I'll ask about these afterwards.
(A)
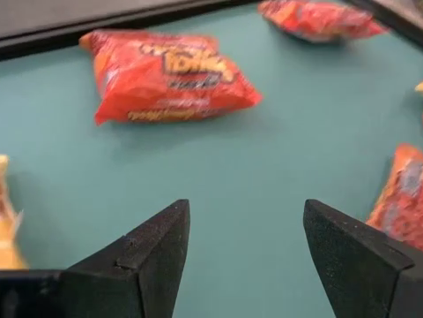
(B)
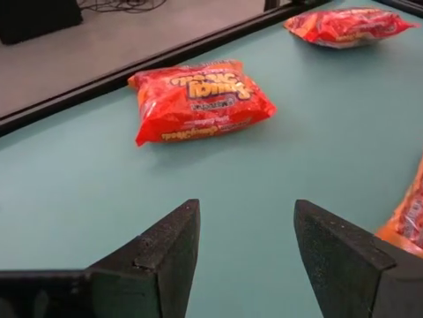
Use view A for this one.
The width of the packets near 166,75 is 137 mm.
